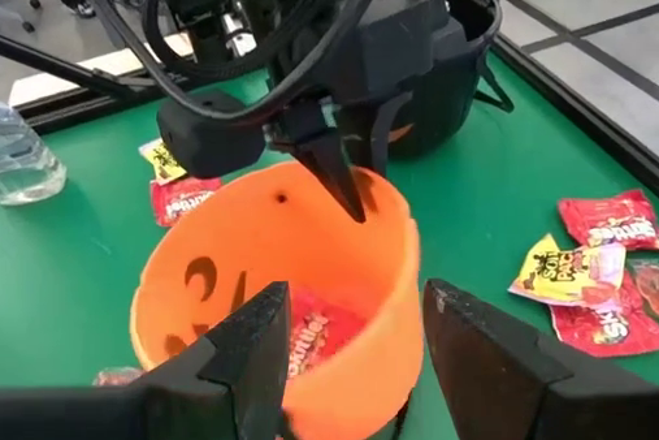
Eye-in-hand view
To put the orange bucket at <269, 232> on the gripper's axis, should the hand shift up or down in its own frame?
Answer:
down
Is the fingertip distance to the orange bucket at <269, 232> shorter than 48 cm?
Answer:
yes
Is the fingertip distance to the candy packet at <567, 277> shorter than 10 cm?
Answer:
no
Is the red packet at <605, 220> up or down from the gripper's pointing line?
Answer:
down
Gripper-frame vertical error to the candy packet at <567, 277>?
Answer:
down: 9.5 cm
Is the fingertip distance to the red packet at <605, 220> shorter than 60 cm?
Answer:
yes
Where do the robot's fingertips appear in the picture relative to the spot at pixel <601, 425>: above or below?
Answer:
above
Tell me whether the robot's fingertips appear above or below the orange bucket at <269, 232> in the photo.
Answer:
below
